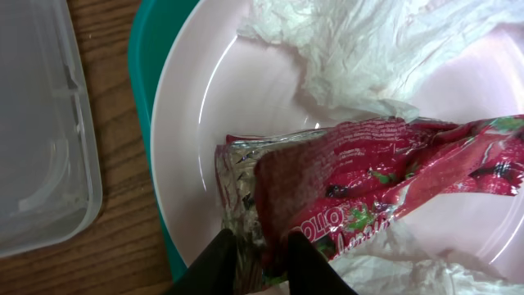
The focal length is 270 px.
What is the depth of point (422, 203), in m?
0.100
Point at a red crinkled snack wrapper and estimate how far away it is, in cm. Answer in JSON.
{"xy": [342, 183], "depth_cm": 9.0}
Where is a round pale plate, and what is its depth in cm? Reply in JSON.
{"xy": [228, 91], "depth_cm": 12.3}
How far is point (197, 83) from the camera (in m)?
0.119
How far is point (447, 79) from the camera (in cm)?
12.1
